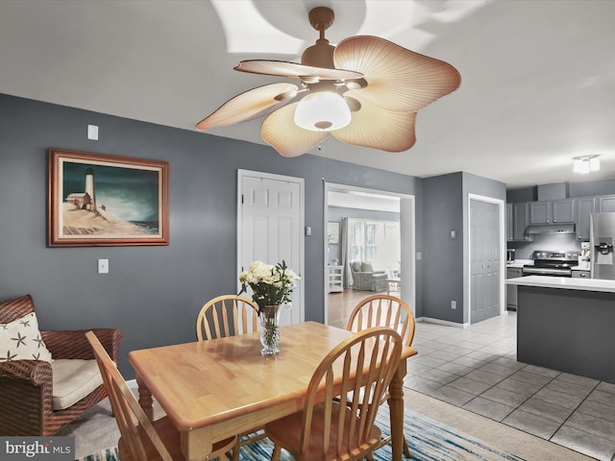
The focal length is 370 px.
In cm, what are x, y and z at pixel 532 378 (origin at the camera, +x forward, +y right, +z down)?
(358, 220, 145)

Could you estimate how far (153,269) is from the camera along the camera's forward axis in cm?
339

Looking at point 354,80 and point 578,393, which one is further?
point 578,393

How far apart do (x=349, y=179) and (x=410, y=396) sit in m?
2.91

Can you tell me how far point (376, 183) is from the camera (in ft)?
18.1

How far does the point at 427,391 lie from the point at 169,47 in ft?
10.9

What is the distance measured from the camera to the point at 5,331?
235 centimetres

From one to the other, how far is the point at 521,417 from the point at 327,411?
7.10 feet

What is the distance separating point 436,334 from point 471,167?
2.52 meters

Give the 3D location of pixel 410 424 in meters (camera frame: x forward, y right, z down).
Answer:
(2.68, 0.75, 1.41)

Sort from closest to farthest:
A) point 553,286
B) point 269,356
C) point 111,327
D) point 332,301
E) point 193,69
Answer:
point 269,356 → point 193,69 → point 111,327 → point 553,286 → point 332,301

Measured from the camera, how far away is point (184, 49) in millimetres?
2135

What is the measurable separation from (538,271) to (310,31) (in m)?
6.69

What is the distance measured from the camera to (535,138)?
3.93m

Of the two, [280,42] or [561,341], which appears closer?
[280,42]

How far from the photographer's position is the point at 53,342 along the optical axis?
268 centimetres

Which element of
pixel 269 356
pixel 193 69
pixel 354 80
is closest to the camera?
pixel 354 80

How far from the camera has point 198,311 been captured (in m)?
3.63

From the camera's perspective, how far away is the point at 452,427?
8.63 ft

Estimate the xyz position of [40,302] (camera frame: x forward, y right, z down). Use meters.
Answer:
(2.86, -2.08, 0.56)

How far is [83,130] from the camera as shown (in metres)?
3.06

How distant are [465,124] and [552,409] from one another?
252 centimetres

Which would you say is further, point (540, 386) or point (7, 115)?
point (540, 386)
